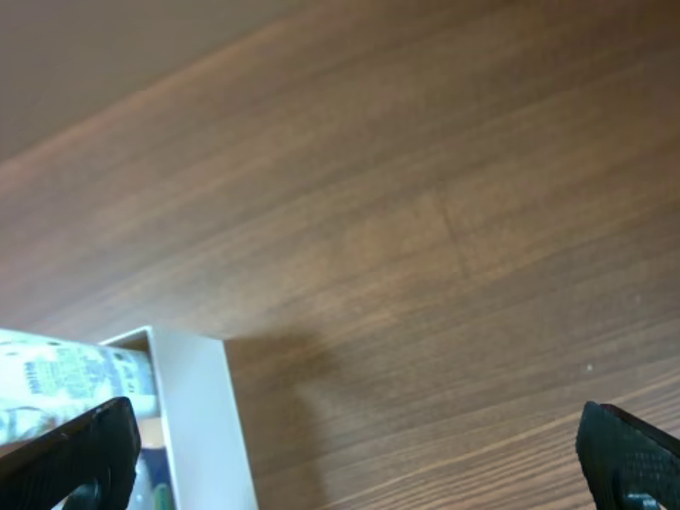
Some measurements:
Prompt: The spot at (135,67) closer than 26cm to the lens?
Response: No.

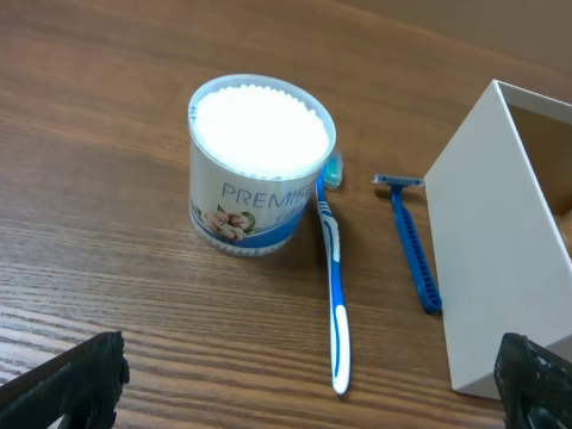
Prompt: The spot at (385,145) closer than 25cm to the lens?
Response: No.

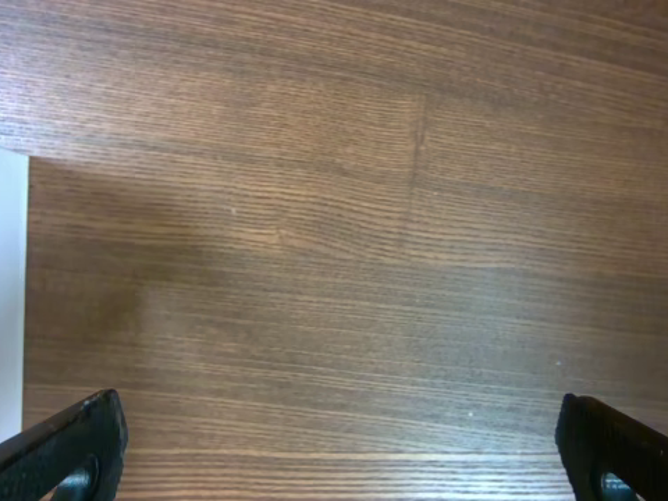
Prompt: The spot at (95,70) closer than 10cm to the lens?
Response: No.

